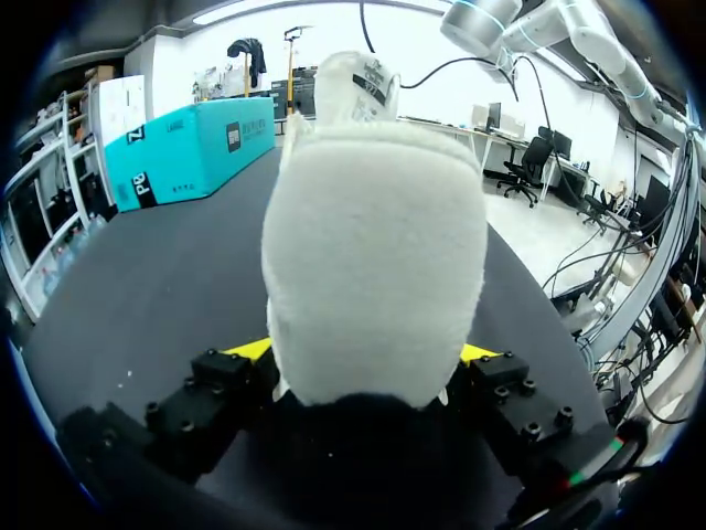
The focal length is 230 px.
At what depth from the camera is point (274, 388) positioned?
0.085 meters

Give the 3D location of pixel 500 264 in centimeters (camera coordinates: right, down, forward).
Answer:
(14.4, 0.5, 20.5)

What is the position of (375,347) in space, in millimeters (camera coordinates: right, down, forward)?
(4, 22, 57)

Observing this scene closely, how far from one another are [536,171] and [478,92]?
1.379m

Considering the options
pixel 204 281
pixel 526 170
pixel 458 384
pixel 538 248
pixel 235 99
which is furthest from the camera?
pixel 526 170

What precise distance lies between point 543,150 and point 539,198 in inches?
43.22

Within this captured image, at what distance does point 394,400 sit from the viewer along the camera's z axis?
6.6cm

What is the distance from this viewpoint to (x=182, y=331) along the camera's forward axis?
0.126 metres

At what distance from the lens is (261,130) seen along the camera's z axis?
0.492 meters

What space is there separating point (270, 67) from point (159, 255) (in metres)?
3.023

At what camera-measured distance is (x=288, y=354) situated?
0.206ft

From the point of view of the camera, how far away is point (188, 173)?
0.278 m

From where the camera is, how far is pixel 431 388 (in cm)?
6.3

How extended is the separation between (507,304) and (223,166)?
1.488 feet

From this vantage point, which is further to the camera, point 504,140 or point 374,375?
point 504,140

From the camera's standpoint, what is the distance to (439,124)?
228.5 centimetres

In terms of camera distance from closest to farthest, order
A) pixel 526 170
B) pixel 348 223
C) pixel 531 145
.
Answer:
pixel 348 223 < pixel 531 145 < pixel 526 170

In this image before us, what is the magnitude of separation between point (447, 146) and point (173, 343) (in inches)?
7.36

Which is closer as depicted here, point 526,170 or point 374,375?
point 374,375

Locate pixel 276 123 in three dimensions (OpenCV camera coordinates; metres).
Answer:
(-0.960, -1.595, 2.264)

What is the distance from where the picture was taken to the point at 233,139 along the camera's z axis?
35.6 centimetres

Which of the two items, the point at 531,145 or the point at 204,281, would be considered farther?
the point at 531,145

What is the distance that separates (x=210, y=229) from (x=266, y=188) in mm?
126
